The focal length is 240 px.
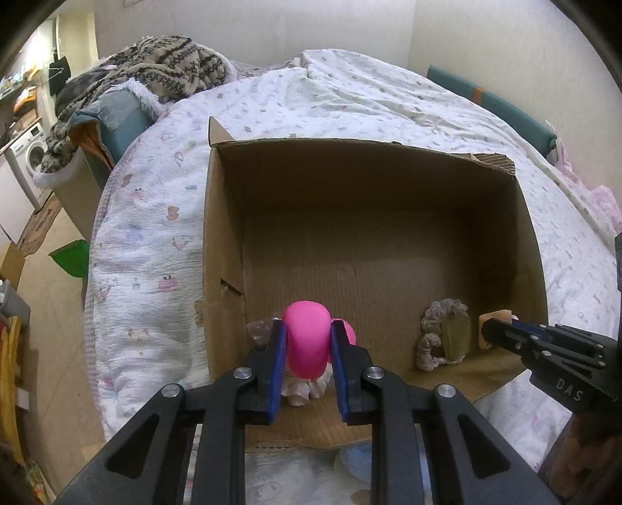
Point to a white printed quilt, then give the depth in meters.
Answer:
(156, 218), 0.274 meters

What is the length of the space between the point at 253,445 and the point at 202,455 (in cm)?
7.7

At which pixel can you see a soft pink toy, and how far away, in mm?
(307,342), 113 mm

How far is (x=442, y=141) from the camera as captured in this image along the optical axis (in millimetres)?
559

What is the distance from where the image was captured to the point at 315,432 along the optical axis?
115mm

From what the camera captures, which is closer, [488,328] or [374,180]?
[488,328]

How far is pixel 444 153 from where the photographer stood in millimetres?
151

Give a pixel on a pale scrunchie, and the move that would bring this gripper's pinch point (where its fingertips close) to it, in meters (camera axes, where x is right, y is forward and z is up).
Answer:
(303, 390), offset (-0.003, 0.024, -0.056)

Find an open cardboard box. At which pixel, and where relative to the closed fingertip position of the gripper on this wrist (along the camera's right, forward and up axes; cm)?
(373, 183), offset (5.7, 6.2, 10.4)

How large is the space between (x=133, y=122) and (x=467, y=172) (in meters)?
0.577

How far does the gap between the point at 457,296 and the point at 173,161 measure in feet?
1.480

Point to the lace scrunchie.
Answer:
(435, 333)

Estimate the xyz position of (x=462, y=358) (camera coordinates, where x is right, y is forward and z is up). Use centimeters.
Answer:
(16.6, 20.3, -10.1)

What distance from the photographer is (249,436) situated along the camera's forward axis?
0.109m

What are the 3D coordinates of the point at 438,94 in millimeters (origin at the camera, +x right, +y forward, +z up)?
(608, 782, 793)

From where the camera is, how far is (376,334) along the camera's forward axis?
0.214 meters

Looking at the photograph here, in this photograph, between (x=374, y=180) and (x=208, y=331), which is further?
(x=374, y=180)

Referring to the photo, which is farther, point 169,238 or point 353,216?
point 169,238

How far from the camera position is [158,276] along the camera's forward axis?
23.2 centimetres

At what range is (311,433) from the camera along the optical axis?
115mm

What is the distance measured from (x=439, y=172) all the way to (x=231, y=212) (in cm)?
17.8

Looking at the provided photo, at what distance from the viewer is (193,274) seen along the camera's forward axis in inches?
9.57
